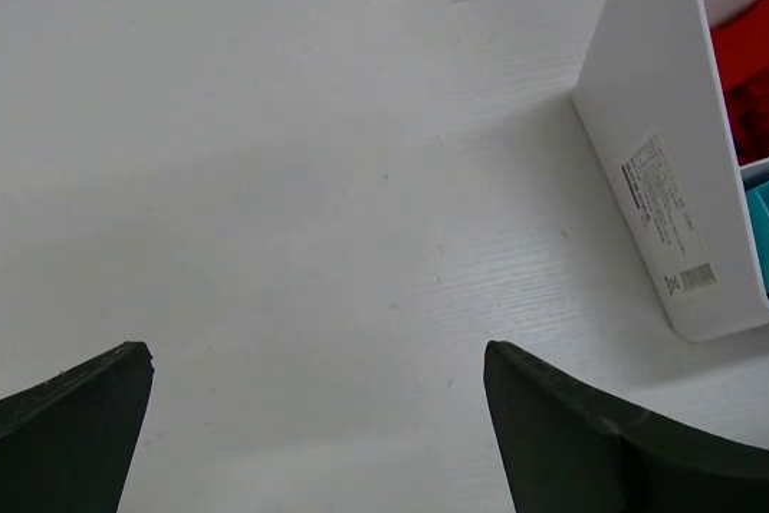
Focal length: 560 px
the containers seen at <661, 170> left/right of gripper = right
